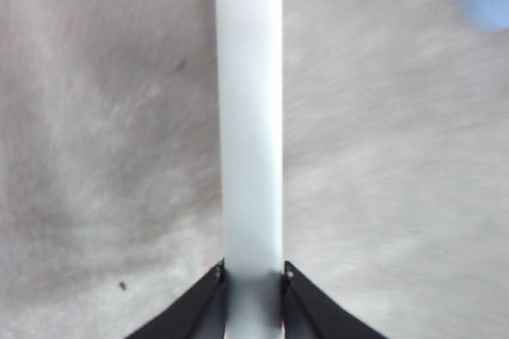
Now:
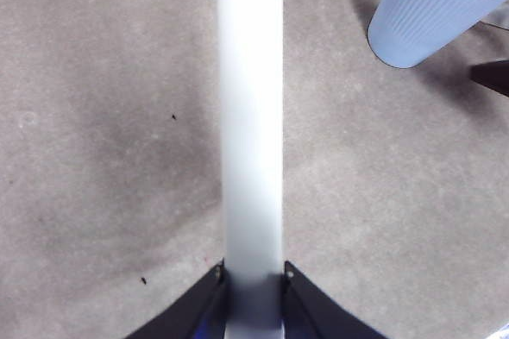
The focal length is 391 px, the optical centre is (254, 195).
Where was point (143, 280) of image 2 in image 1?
[122, 286]
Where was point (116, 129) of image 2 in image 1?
[100, 81]
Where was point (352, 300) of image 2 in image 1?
[380, 329]
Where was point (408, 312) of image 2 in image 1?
out of view
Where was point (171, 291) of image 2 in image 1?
[156, 302]
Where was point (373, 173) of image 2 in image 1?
[427, 171]
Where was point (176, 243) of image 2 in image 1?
[168, 241]
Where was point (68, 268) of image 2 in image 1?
[26, 262]
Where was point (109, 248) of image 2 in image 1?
[81, 241]
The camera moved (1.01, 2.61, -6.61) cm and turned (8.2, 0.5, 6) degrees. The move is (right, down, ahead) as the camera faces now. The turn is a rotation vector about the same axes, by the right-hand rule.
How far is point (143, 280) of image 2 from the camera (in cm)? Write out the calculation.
Match in image 1: (122, 286)
Lens distortion: small
Corrected for the turn = (122, 286) rotated by (-8.2, -0.5, -6) degrees = (126, 362)
Disparity in y = 362 - 280 = 82 px
Pixels from centre = 362 - 195 = 167 px
Depth = (focal length * move down - pixels from centre * move ahead) / disparity = (391 * 2.61 - 167 * (-6.61)) / 82 = (1020.51 - (-1103.87)) / 82 = 2124.38 / 82 = 25.9 cm
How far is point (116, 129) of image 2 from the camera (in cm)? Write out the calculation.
Match in image 1: (100, 81)
Lens distortion: small
Corrected for the turn = (100, 81) rotated by (-8.2, -0.5, -6) degrees = (92, 156)
Disparity in y = 156 - 129 = 27 px
Pixels from centre = 156 - 195 = -39 px
Depth = (focal length * move down - pixels from centre * move ahead) / disparity = (391 * 2.61 - (-39) * (-6.61)) / 27 = (1020.51 - 257.79) / 27 = 762.72 / 27 = 28.2 cm
